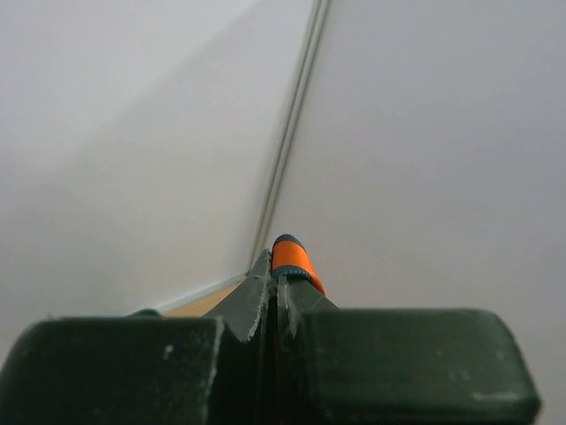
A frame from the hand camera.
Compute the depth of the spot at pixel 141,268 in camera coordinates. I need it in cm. 79.2 cm or so.
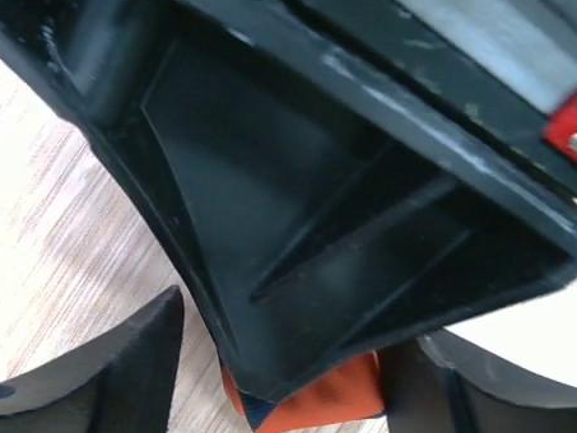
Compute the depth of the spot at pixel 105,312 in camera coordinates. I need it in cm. 15.3 cm or so.
